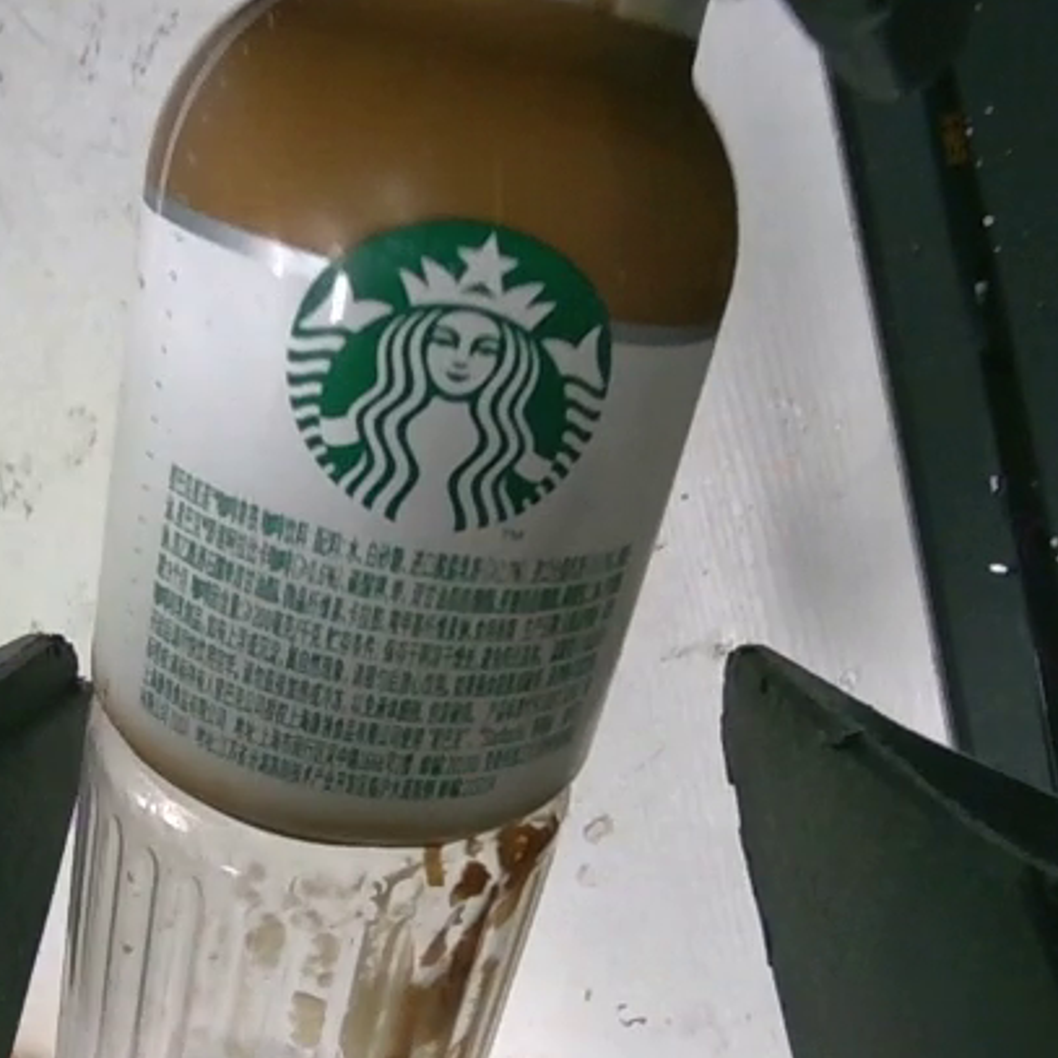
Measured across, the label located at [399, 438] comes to 4.5 cm.
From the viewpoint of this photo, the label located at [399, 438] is 7.9 cm away.
